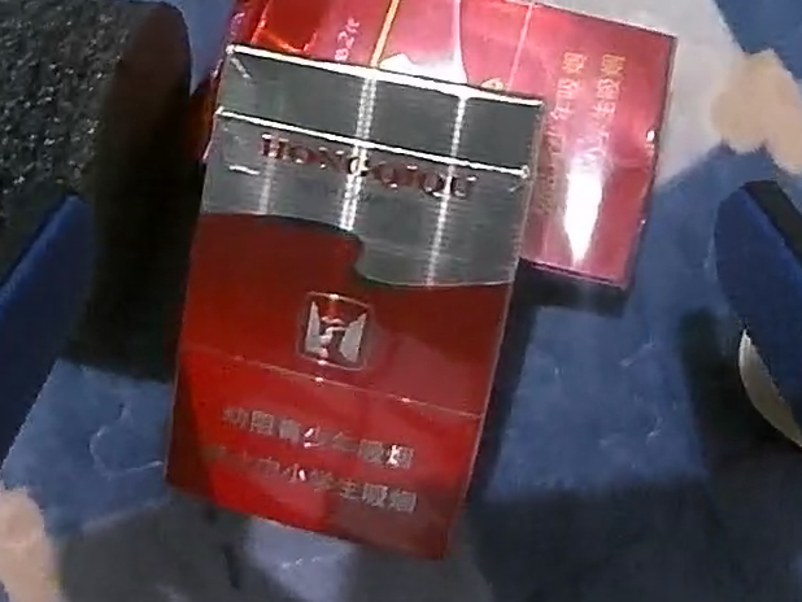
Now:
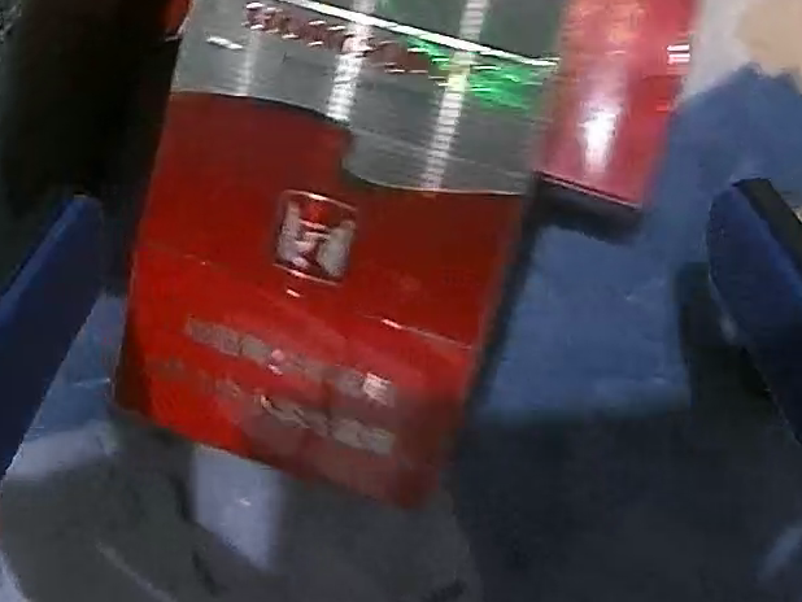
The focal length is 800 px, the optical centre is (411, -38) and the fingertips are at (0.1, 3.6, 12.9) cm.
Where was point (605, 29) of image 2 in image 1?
[581, 129]
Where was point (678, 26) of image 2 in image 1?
[648, 121]
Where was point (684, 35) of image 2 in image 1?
[654, 129]
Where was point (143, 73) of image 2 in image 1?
[176, 200]
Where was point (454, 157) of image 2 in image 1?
[450, 256]
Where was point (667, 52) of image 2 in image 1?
[640, 145]
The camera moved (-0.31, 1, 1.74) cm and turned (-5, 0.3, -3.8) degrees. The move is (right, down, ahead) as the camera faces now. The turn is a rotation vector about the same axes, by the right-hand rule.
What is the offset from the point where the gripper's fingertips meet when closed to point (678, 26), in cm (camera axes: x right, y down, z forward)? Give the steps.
Same point in image 1: (648, 121)
Lens distortion: small
With the camera's turn undone = (648, 121) rotated by (5, -0.3, 3.8) degrees = (632, 64)
Disparity in x = 632 - 678 = -46 px
Pixels from centre = 632 - 411 = 221 px
Depth = (focal length * move right - pixels from centre * move ahead) / disparity = (800 * (-0.31) - 221 * 1.74) / (-46) = (-248 - 384.54) / (-46) = -632.54 / (-46) = 13.8 cm
Right of the camera ≈ 4.8 cm
Down from the camera ≈ 1.2 cm
From the fingertips = (right, down, depth) - fingertips = (4.8, 1.2, 13.8) - (0.1, 3.6, 12.9) = (4.7, -2.4, 0.9) cm
Between the fingers? no
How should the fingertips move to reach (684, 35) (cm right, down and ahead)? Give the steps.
Same point in image 1: (654, 129)
Lens distortion: small
With the camera's turn undone = (654, 129) rotated by (5, -0.3, 3.8) degrees = (637, 72)
Disparity in x = 637 - 684 = -47 px
Pixels from centre = 637 - 411 = 226 px
Depth = (focal length * move right - pixels from centre * move ahead) / disparity = (800 * (-0.31) - 226 * 1.74) / (-47) = (-248 - 393.24) / (-47) = -641.24 / (-47) = 13.6 cm
Right of the camera ≈ 4.9 cm
Down from the camera ≈ 1.3 cm
From the fingertips = (right, down, depth) - fingertips = (4.9, 1.3, 13.6) - (0.1, 3.6, 12.9) = (4.8, -2.3, 0.7) cm
Between the fingers? no
